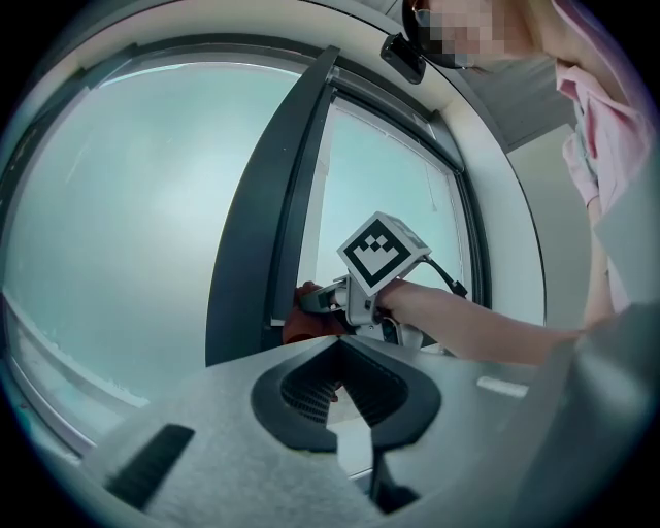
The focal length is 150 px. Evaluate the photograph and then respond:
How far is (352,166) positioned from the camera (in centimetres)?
45.5

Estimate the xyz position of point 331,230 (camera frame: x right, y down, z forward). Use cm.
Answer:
(-0.4, -7.8, 38.9)

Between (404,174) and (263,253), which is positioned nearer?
(263,253)

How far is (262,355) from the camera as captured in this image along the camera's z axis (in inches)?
3.06

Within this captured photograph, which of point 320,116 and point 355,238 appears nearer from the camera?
point 355,238

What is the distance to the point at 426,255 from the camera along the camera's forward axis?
0.155 metres

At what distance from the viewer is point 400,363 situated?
0.223 ft

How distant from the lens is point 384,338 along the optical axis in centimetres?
16.6

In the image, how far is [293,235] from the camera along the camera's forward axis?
0.262 metres

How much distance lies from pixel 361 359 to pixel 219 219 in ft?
1.177

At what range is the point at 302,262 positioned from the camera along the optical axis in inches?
13.69

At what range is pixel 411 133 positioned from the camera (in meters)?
0.527

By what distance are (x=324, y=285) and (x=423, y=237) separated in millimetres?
422

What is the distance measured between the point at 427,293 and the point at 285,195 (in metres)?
0.245

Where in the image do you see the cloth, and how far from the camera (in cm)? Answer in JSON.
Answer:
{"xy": [304, 318], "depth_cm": 22.6}

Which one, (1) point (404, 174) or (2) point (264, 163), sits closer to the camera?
(2) point (264, 163)

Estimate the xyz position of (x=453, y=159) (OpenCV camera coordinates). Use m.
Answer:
(0.644, -0.548, 0.626)

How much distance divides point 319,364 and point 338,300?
0.111 m
